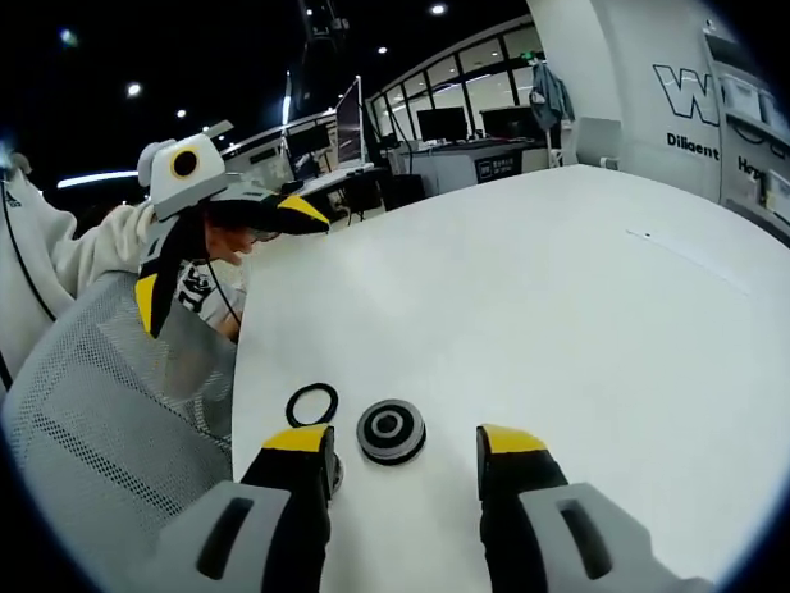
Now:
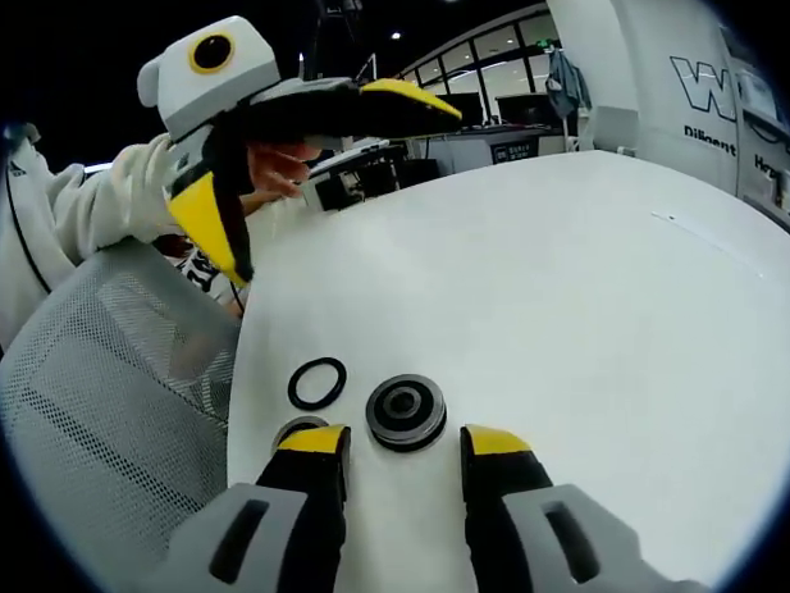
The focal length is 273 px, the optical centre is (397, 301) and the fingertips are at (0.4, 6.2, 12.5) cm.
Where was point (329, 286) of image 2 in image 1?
[318, 312]
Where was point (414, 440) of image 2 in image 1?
[398, 455]
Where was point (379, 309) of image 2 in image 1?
[366, 335]
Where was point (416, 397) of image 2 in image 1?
[399, 419]
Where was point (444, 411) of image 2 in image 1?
[424, 431]
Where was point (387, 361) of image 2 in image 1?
[374, 386]
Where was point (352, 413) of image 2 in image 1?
[345, 432]
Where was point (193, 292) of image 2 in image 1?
[185, 316]
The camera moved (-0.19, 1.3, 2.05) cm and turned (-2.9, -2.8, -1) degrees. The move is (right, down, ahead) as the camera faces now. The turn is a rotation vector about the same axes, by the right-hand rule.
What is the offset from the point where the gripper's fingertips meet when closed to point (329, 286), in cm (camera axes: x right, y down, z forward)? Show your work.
In image 1: (318, 312)
Lens distortion: too large to triangulate
Depth by eye ≈ 29.6 cm
Right of the camera ≈ -7.6 cm
Down from the camera ≈ -1.7 cm
Offset = (right, down, depth) − fingertips = (-7.6, -1.7, 29.6) − (0.4, 6.2, 12.5) = (-8.0, -7.9, 17.1) cm
Would the fingertips close on that exact spot? no
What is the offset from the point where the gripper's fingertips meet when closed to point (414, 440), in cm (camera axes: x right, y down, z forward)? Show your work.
In image 1: (398, 455)
Lens distortion: too large to triangulate
Depth by eye ≈ 11.9 cm
Right of the camera ≈ 0.8 cm
Down from the camera ≈ 6.7 cm
Offset = (right, down, depth) − fingertips = (0.8, 6.7, 11.9) − (0.4, 6.2, 12.5) = (0.4, 0.5, -0.6) cm
Would the fingertips close on that exact spot? yes
